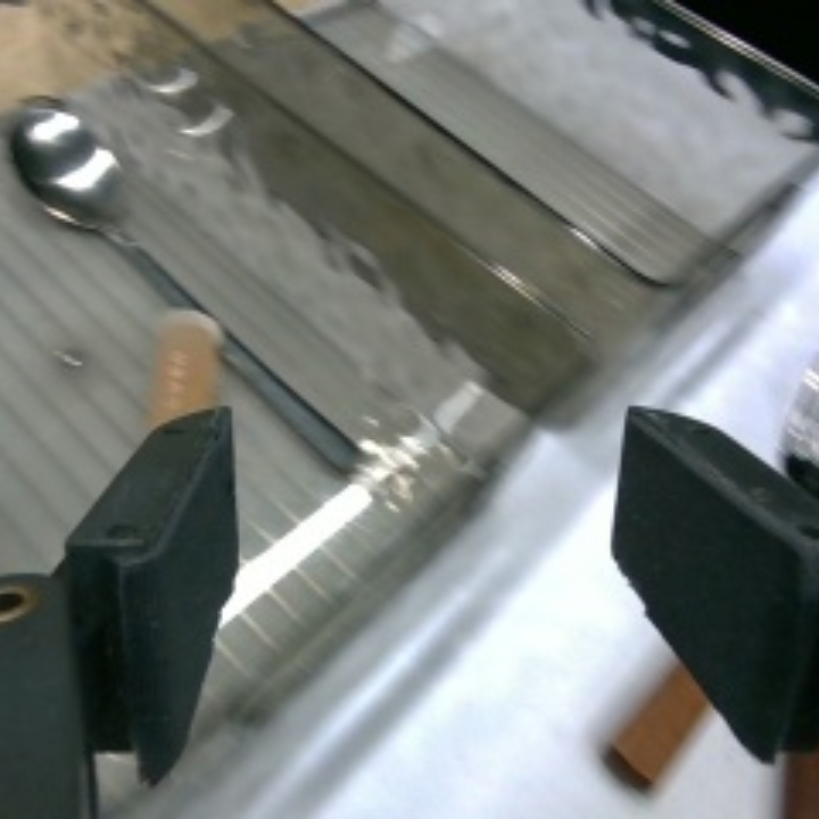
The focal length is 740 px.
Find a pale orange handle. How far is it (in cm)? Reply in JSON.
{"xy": [189, 332], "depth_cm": 23.6}
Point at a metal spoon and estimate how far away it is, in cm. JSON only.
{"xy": [69, 168], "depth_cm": 27.0}
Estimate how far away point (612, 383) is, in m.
0.271
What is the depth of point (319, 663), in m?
0.194
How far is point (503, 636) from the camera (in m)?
0.218
